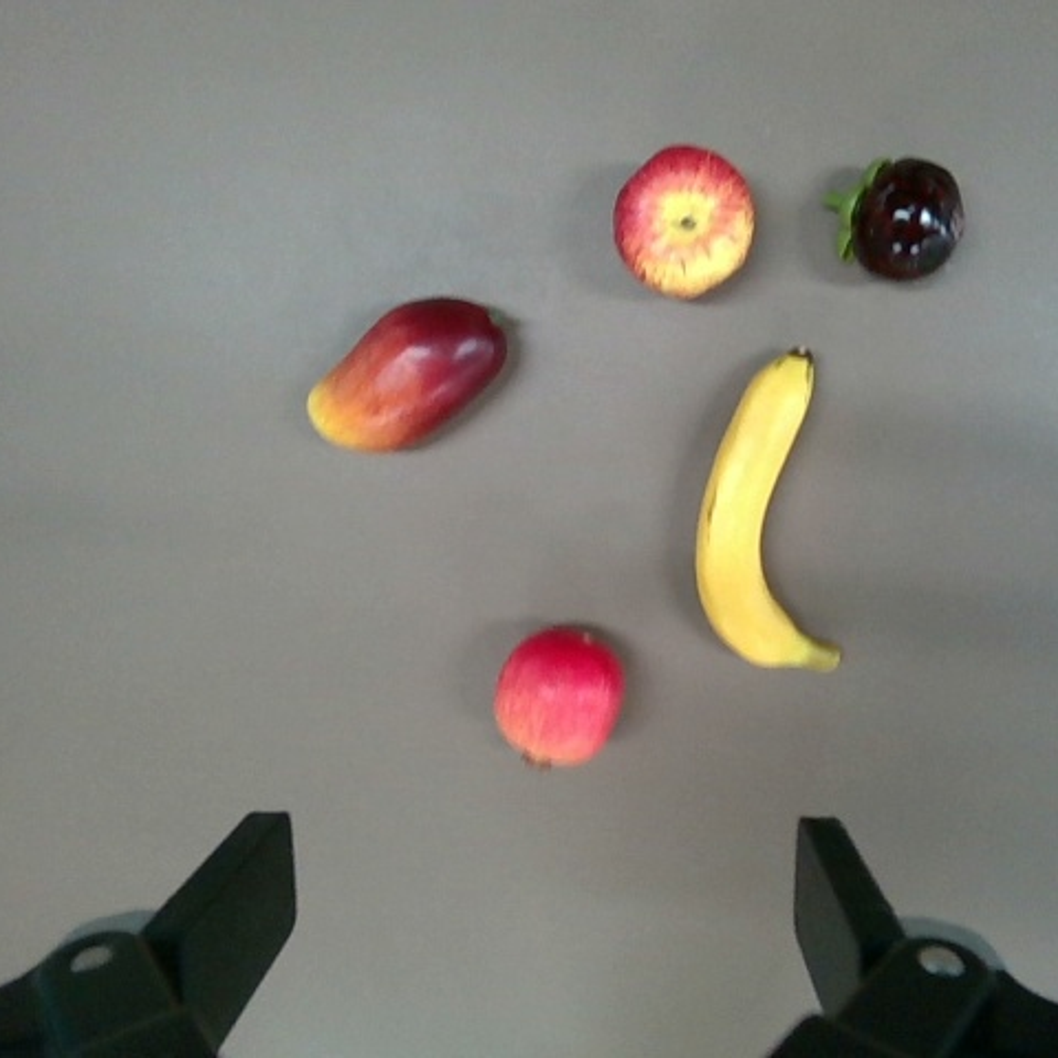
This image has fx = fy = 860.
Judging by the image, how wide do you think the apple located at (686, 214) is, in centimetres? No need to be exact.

The apple located at (686, 214): about 7cm.

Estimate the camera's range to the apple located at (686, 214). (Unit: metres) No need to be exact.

Roughly 0.43m from the viewpoint.

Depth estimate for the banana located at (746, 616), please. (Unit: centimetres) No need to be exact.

I'd say 50cm.

